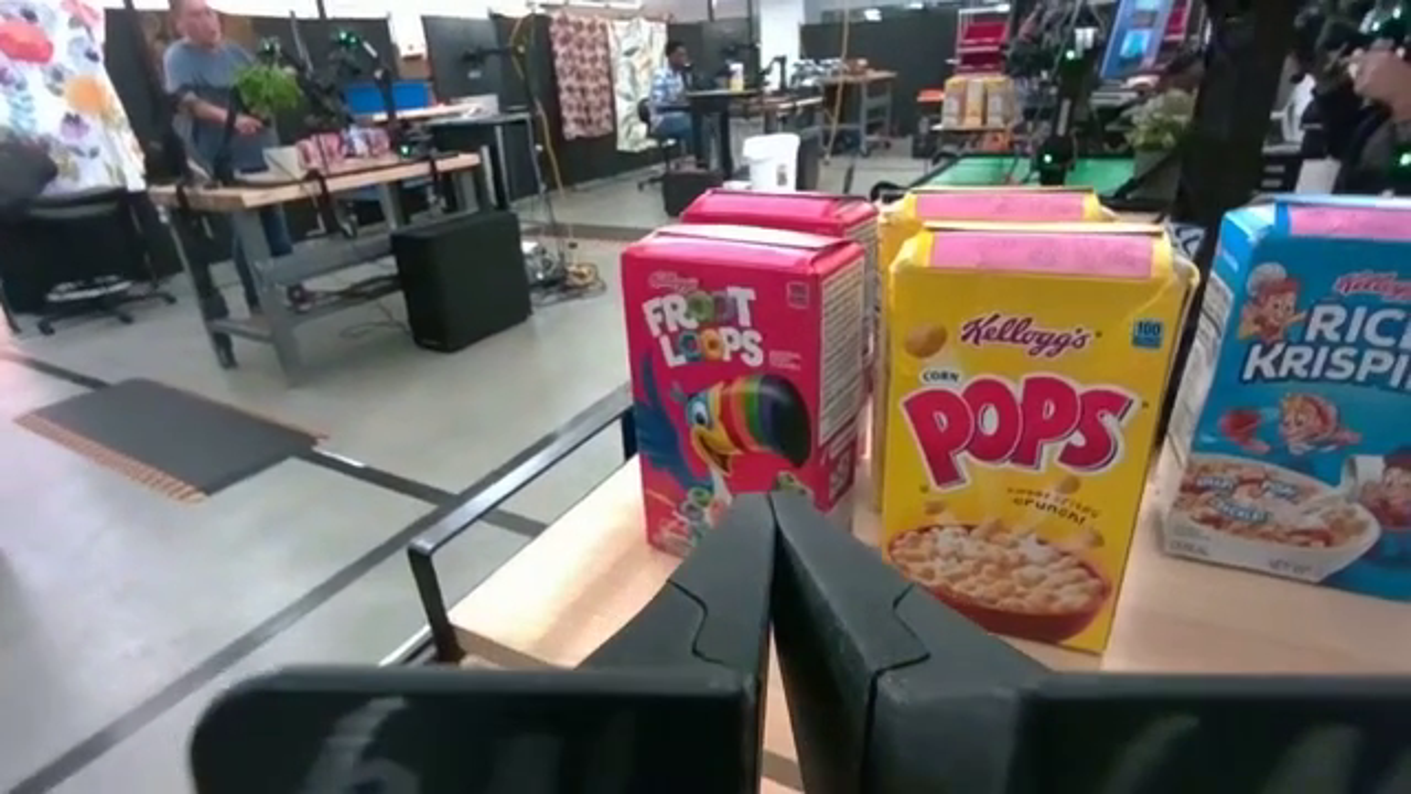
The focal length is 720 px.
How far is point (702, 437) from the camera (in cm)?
25.4
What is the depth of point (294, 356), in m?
3.370
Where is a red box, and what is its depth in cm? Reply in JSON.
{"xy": [741, 393], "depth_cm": 23.8}
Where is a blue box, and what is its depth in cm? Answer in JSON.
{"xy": [1301, 387], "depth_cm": 22.5}
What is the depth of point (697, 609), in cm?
6.8
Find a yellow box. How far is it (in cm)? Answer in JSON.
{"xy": [1030, 426], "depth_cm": 20.7}
